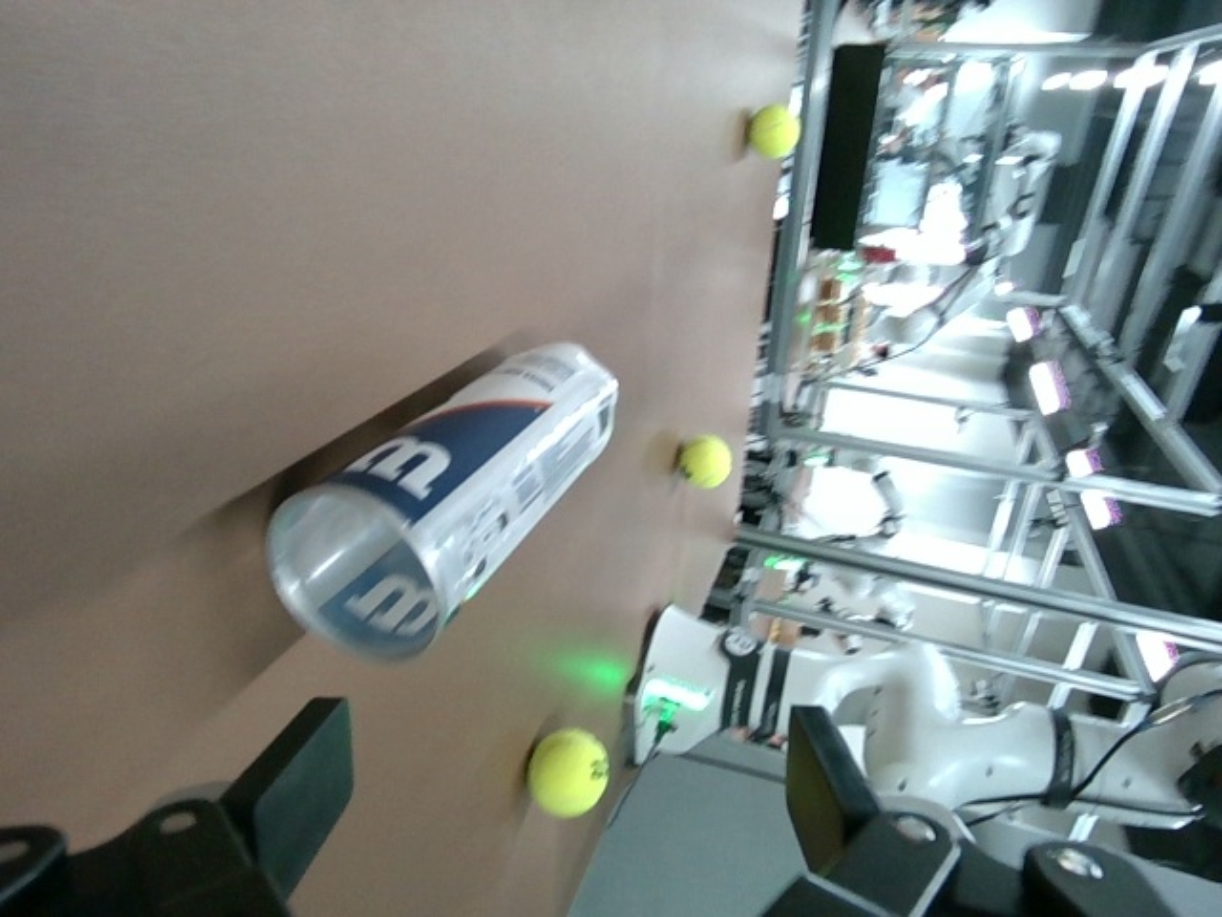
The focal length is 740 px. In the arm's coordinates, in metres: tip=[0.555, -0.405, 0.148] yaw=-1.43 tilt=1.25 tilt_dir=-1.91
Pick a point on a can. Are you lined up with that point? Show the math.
Can: pixel (426, 530)
Going straight down, the gripper lands at: (79, 597)
Error right in the picture ~ 0.082 m
Error up in the picture ~ -0.019 m, ignoring height (the point only appears above the landing spot because of the viewpoint)
Picture right, in the arm's axes = (cos(yaw), sin(yaw)) = (cos(-1.43), sin(-1.43)) = (0.140, -0.990)
Picture up, in the arm's axes = (-sin(yaw), cos(yaw)) = (0.990, 0.140)
Move = error right * picture right + error up * picture up = 0.082 * (0.140, -0.990) + (-0.019) * (0.990, 0.140) = (-0.007, -0.084) m
Target = tip + move = (0.555, -0.405) + (-0.007, -0.084) = (0.548, -0.489) m
Distance to move = sqrt((-0.007)**2 + (-0.084)**2) = 0.084 m
Lined up (within 0.02 m)? 0.084 >= 0.02, so no
